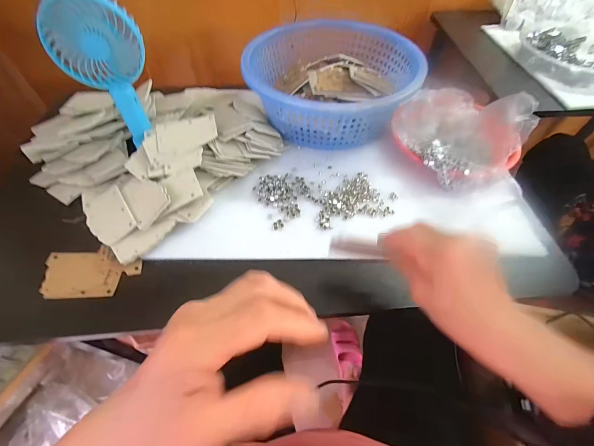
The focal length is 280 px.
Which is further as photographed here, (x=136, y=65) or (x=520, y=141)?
(x=520, y=141)

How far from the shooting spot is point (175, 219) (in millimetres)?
375

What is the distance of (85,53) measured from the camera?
339 millimetres

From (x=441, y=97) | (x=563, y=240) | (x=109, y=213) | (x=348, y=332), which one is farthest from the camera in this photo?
(x=348, y=332)

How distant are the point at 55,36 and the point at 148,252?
267 millimetres

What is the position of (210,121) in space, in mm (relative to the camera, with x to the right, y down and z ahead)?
(-130, -152, 427)

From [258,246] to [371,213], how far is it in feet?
0.530

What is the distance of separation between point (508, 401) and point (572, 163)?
132.7 cm

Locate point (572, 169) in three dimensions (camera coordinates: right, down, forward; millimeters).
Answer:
(1086, -210, 1123)

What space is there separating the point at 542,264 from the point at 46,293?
24.09 inches

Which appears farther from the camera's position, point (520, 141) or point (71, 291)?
point (520, 141)

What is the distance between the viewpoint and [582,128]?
110.4 centimetres

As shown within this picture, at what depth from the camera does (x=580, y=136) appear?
43.26 inches

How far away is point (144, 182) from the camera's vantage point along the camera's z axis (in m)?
0.389

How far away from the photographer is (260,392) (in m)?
0.152

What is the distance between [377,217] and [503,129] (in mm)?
217

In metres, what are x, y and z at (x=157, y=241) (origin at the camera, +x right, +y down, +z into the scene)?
(-0.176, 0.024, 0.359)

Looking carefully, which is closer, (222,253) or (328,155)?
(222,253)

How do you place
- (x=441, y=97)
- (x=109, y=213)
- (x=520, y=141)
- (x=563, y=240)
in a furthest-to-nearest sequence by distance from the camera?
(x=563, y=240), (x=441, y=97), (x=520, y=141), (x=109, y=213)

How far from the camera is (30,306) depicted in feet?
1.394

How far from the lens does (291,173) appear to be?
0.437 meters

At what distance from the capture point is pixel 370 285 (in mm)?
369

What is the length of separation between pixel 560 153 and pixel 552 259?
1.170 meters
